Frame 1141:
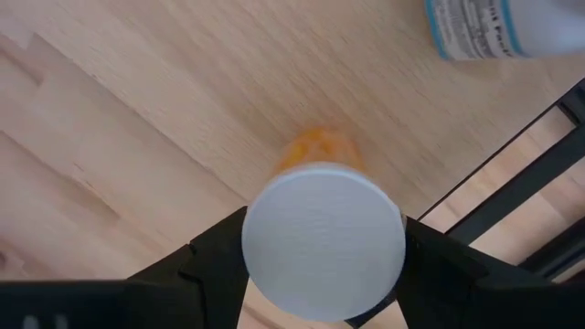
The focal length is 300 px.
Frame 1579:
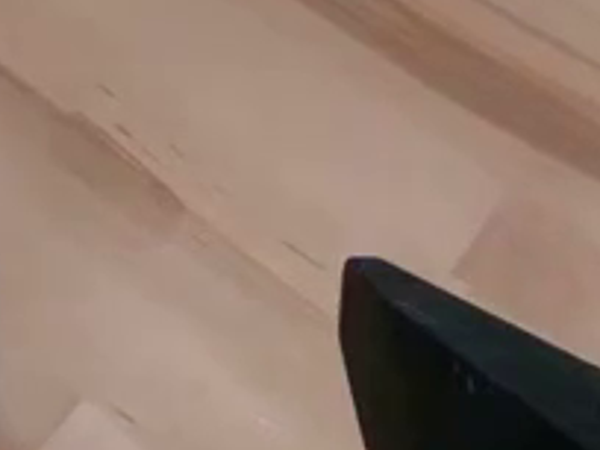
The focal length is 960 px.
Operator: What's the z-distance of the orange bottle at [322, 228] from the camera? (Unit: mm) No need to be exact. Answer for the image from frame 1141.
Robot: 79 millimeters
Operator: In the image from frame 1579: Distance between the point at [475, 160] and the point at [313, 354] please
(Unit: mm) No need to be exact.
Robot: 111 millimeters
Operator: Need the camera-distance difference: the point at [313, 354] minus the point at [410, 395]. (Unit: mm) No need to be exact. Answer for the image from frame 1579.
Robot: 320 millimeters
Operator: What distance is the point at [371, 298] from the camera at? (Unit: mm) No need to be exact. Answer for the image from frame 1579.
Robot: 102 millimeters
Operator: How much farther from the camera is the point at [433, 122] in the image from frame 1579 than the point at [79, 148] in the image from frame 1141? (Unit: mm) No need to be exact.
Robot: 129 millimeters
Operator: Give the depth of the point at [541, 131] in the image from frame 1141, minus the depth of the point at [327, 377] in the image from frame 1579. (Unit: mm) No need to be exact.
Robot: -129 millimeters
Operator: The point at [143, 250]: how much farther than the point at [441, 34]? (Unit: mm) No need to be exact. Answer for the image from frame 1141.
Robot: 231 millimeters
